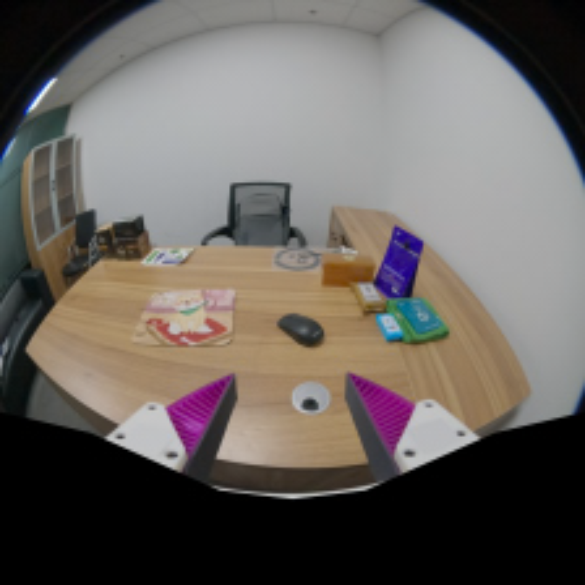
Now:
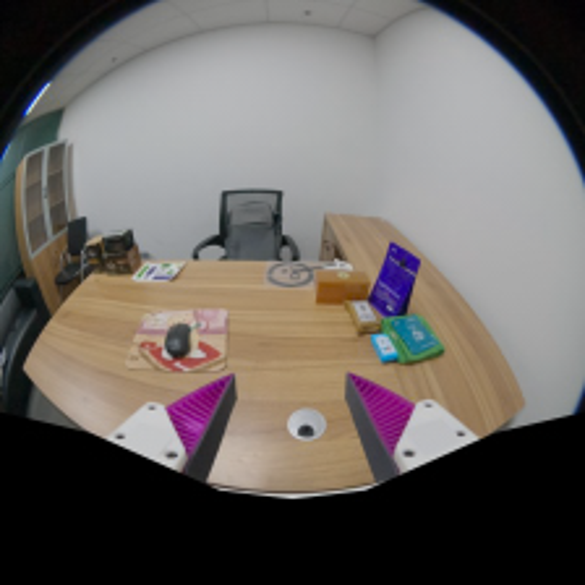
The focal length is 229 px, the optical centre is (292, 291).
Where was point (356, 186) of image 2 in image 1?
[363, 180]
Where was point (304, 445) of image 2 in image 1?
[308, 419]
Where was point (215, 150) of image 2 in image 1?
[224, 144]
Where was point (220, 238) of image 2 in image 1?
[228, 230]
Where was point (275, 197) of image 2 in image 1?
[283, 189]
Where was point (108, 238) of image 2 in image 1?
[118, 224]
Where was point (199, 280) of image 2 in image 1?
[208, 264]
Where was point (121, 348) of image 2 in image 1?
[127, 325]
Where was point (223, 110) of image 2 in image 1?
[231, 106]
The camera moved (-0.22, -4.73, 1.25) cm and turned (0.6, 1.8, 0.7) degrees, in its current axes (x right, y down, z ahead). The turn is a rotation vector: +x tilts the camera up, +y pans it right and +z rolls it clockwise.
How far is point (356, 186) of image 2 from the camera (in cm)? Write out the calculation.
Match in image 1: (363, 180)
Lens distortion: too large to triangulate
Depth ≈ 171.4 cm
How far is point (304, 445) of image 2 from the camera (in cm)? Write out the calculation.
Match in image 1: (308, 419)
Lens distortion: too large to triangulate
Depth ≈ 32.8 cm
